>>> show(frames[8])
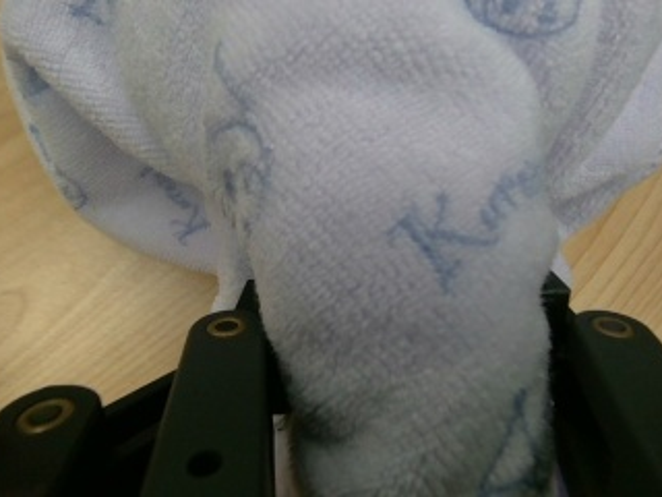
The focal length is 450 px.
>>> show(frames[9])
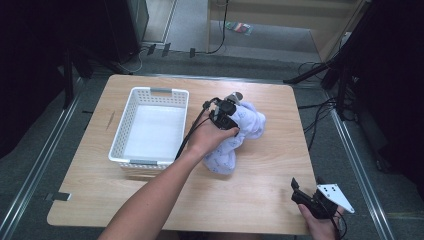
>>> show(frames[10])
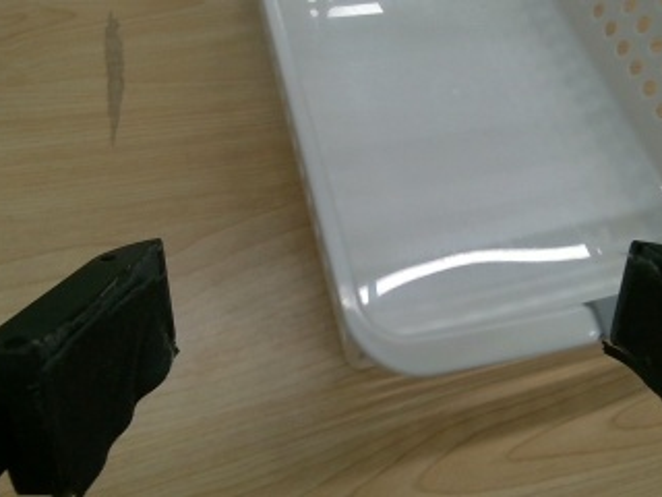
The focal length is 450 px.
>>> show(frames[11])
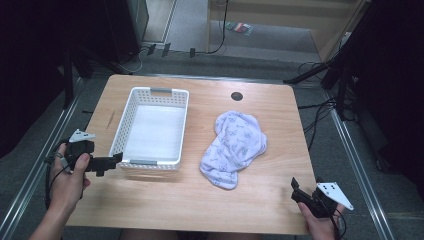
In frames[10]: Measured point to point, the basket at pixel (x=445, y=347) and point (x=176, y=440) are 0.118 meters apart.
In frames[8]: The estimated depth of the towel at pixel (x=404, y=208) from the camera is 0.065 meters.
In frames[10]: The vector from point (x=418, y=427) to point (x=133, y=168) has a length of 0.177 meters.
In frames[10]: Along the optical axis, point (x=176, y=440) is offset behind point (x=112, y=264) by 0.096 meters.
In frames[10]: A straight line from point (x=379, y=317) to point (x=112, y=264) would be 0.137 meters long.
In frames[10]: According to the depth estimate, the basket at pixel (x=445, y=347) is 0.112 meters from the camera.
